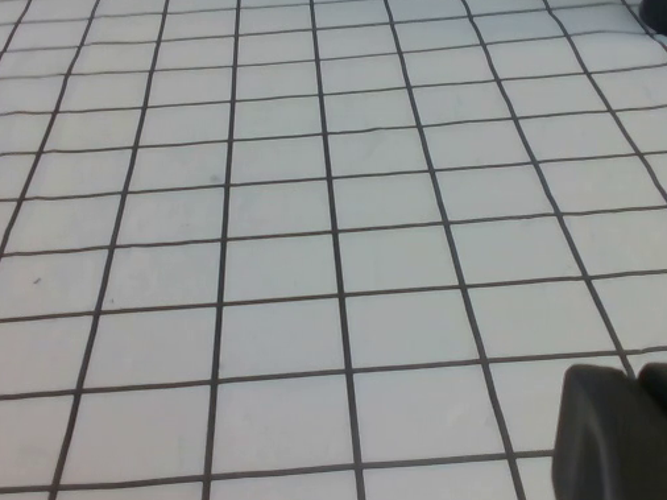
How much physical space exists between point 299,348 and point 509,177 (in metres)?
0.139

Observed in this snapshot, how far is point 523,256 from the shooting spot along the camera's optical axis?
33.1cm

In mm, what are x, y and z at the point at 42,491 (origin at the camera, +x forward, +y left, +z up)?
(258, 94, -78)

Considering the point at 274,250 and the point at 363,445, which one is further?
the point at 274,250

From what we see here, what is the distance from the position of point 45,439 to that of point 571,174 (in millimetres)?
251

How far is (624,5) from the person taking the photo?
0.502m

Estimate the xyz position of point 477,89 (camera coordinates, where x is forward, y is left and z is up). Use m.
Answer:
(0.436, -0.078, 0.087)

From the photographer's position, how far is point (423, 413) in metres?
0.273

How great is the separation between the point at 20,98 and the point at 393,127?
0.711ft

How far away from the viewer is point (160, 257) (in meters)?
0.343

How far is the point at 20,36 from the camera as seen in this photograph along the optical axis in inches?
20.49

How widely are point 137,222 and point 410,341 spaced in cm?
14.3

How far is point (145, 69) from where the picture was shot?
1.562ft

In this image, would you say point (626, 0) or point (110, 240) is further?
point (626, 0)

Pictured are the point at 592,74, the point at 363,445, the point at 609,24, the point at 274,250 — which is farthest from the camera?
the point at 609,24

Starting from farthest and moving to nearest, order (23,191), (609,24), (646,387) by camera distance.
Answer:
(609,24) → (23,191) → (646,387)

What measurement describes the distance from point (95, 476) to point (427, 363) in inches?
4.75

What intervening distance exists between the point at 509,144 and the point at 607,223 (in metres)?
0.071

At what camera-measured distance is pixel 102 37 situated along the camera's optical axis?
0.513 m

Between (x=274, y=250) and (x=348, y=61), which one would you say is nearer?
(x=274, y=250)

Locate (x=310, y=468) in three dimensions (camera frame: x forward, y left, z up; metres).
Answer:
(0.259, 0.008, -0.071)

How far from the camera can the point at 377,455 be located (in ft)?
0.857

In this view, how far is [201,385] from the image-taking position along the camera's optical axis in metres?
0.288
